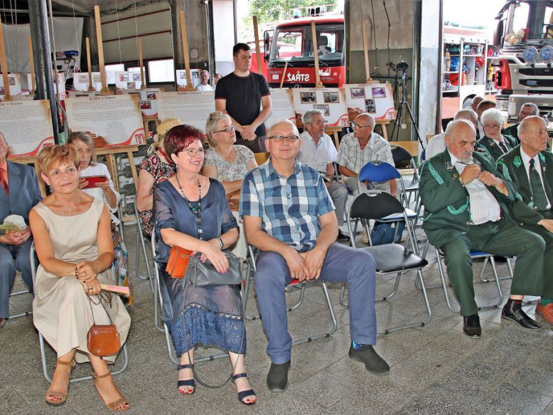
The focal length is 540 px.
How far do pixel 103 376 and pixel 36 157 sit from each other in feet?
10.3

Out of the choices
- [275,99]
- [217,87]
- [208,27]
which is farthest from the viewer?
[208,27]

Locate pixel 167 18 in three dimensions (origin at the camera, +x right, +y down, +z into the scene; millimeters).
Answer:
(-3130, -5402, 15469)

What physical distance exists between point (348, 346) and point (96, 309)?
4.51 feet

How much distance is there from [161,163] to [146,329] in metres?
1.03

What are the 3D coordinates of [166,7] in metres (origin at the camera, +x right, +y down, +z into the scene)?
(-3.14, -5.68, 15.35)

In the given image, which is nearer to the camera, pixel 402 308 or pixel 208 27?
pixel 402 308

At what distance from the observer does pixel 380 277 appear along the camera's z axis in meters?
4.20

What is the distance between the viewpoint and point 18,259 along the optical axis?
3.25m

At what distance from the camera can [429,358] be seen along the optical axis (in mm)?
2871

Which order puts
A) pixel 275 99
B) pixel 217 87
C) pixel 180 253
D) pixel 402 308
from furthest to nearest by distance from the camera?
pixel 275 99 > pixel 217 87 > pixel 402 308 > pixel 180 253

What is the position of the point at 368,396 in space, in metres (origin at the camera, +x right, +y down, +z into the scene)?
(0.43, 0.88, 2.53)

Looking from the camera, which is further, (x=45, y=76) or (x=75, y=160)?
(x=45, y=76)

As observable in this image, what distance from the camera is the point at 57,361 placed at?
259 cm

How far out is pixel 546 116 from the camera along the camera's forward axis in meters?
8.52

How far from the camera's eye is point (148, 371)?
282 cm

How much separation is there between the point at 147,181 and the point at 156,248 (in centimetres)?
65

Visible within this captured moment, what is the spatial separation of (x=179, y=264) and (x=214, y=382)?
2.09 ft

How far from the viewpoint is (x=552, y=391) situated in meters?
2.54

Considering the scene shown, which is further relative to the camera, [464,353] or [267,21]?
[267,21]

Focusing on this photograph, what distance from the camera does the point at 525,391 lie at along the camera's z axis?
2.54m

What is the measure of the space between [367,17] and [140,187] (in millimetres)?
6479

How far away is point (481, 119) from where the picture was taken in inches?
181
